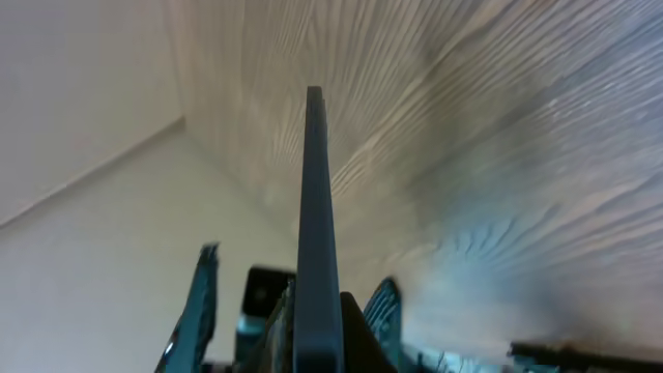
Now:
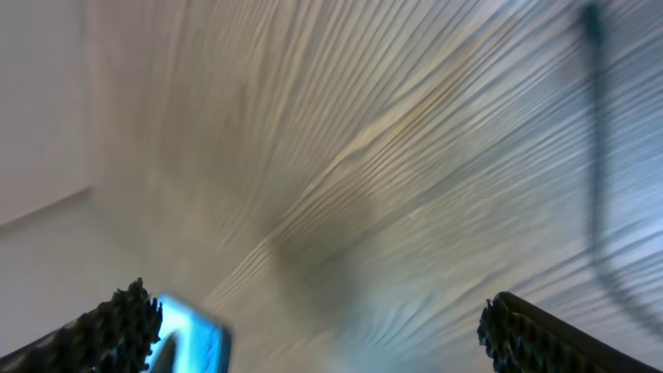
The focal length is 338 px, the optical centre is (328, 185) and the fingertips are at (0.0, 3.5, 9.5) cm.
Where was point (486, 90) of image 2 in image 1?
out of view
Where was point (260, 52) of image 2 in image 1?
out of view
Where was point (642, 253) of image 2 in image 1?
out of view
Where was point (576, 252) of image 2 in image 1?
out of view
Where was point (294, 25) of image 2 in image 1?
out of view
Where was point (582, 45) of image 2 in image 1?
out of view
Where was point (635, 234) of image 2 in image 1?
out of view
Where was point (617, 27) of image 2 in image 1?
out of view
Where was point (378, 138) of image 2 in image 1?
[506, 10]
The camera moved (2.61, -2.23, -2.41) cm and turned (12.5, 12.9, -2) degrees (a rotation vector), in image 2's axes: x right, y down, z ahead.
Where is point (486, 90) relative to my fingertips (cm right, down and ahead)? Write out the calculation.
Same point in image 1: out of view, so can't triangulate
Depth by eye ~ 21.9 cm
Right of the camera = (x - centre x) * depth / focal length = (486 - 328) * 21.9 / 338 = 10.2 cm
Down from the camera = (y - centre y) * depth / focal length = (90 - 185) * 21.9 / 338 = -6.2 cm
From the fingertips = (right, down, depth) - fingertips = (10.2, -6.2, 21.9) - (0.0, 3.5, 9.5) = (10.2, -9.7, 12.4) cm
Would the fingertips close on that exact spot? no
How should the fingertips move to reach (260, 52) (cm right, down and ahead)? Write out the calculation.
Same point in image 1: out of view, so can't triangulate
Depth by eye ~ 30.5 cm
Right of the camera = (x - centre x) * depth / focal length = (260 - 328) * 30.5 / 338 = -6.1 cm
Down from the camera = (y - centre y) * depth / focal length = (52 - 185) * 30.5 / 338 = -12.0 cm
From the fingertips = (right, down, depth) - fingertips = (-6.1, -12.0, 30.5) - (0.0, 3.5, 9.5) = (-6.1, -15.5, 21.0) cm
Would the fingertips close on that exact spot? no
